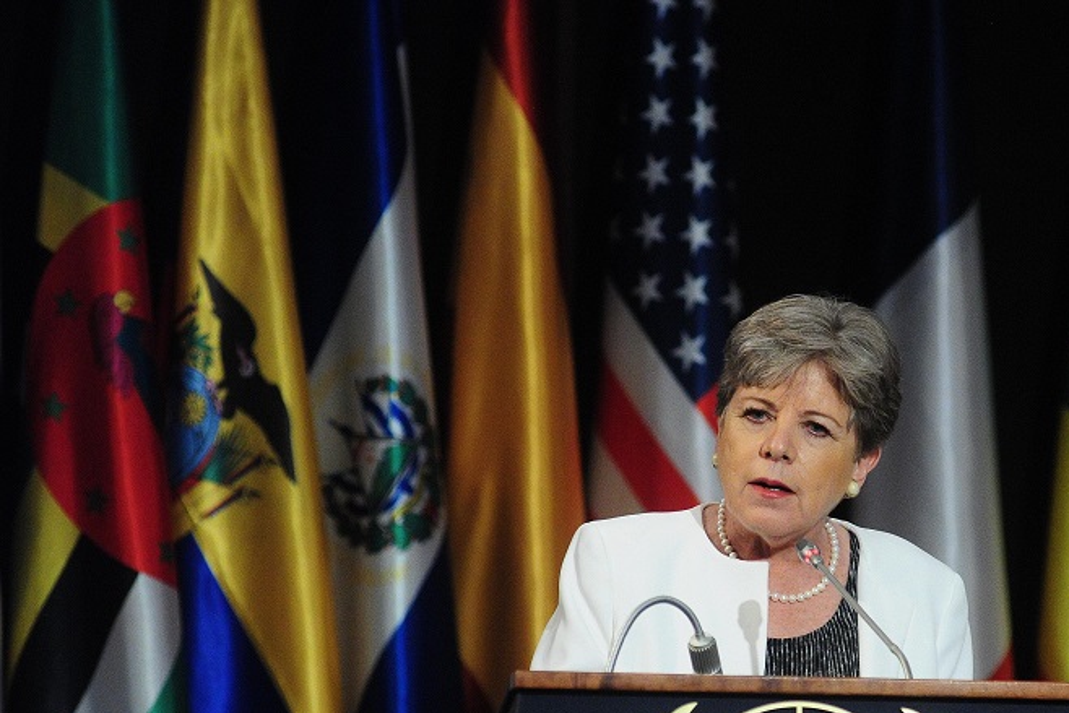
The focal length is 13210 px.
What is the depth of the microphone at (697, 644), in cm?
1255.0
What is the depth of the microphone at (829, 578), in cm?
1255.0
